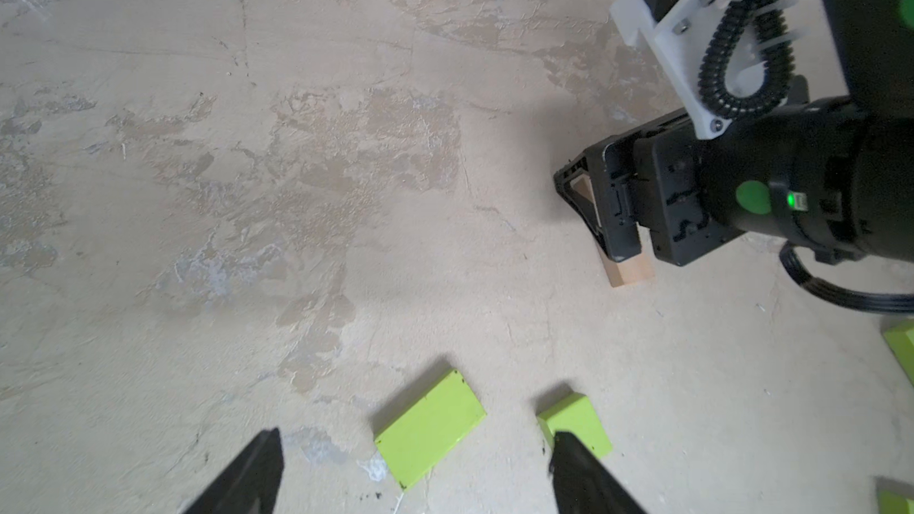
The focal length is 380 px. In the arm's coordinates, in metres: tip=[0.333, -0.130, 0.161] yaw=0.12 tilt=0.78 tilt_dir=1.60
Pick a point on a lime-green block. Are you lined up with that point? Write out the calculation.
Lime-green block: at (447, 413)
Going straight down, the gripper lands at: (392, 368)
Offset right in the image ~ 0.033 m
Offset up in the image ~ -0.022 m
Image right, in the arm's axes = (cos(yaw), sin(yaw)) = (cos(0.12), sin(0.12)) = (0.993, 0.120)
Image up, in the arm's axes = (-sin(yaw), cos(yaw)) = (-0.120, 0.993)
Move = offset right * image right + offset up * image up = 0.033 * (0.993, 0.120) + (-0.022) * (-0.120, 0.993) = (0.035, -0.018) m
New position = tip + move = (0.333, -0.130) + (0.035, -0.018) = (0.368, -0.148) m
Length of the move = sqrt(0.035**2 + (-0.018)**2) = 0.039 m
Lined up (within 0.02 m)? 0.039 >= 0.02, so no
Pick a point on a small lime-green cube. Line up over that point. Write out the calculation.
Small lime-green cube: at (571, 416)
Going straight down, the gripper lands at: (392, 368)
Offset right in the image ~ 0.106 m
Offset up in the image ~ -0.025 m
Image right, in the arm's axes = (cos(yaw), sin(yaw)) = (cos(0.12), sin(0.12)) = (0.993, 0.120)
Image up, in the arm's axes = (-sin(yaw), cos(yaw)) = (-0.120, 0.993)
Move = offset right * image right + offset up * image up = 0.106 * (0.993, 0.120) + (-0.025) * (-0.120, 0.993) = (0.108, -0.012) m
New position = tip + move = (0.333, -0.130) + (0.108, -0.012) = (0.441, -0.142) m
Length of the move = sqrt(0.108**2 + (-0.012)**2) = 0.109 m
Lined up before moving (within 0.02 m)? 0.109 >= 0.02, so no
